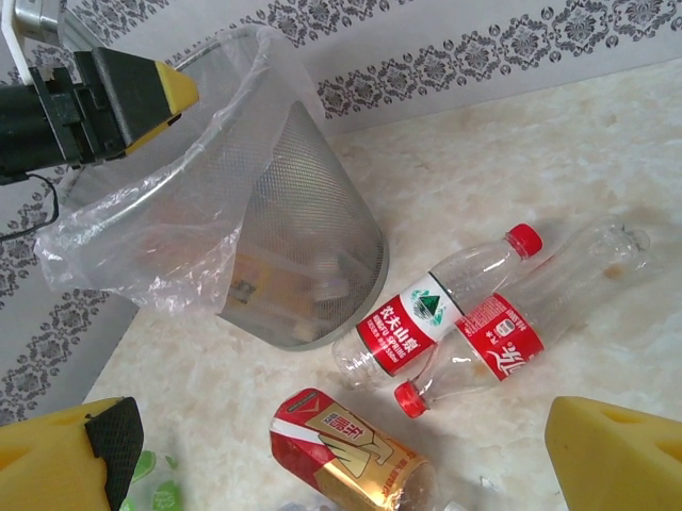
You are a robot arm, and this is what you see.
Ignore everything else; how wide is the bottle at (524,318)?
around 5.6 centimeters
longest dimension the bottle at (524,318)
around 25.6 centimeters
